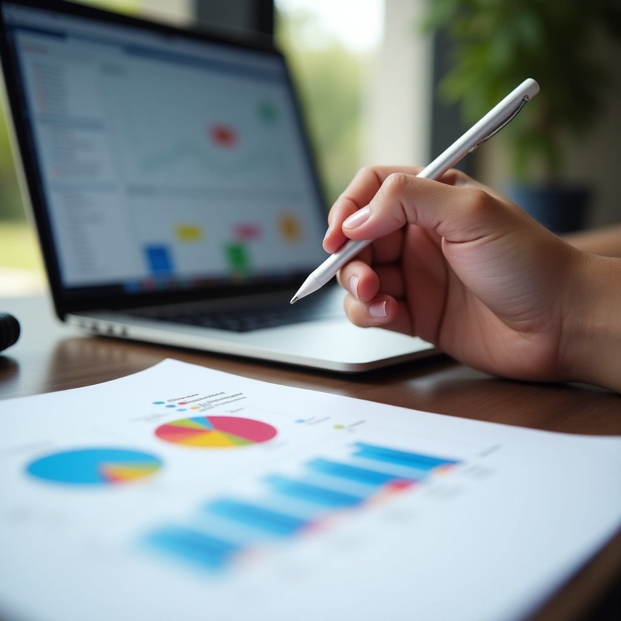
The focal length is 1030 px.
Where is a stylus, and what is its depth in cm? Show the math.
Location: (432, 173)
Opposite edges: (290, 302), (535, 82)
Size in the image = sqrt((535 - 290)^2 + (302 - 82)^2) = 329 px
True size ≈ 13.7 cm
Depth = focal length * true size / size in the image = 1030 * 13.7 / 329 = 42.9 cm
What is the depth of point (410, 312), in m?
0.47
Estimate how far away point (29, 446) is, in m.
0.33
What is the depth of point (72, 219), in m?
0.53
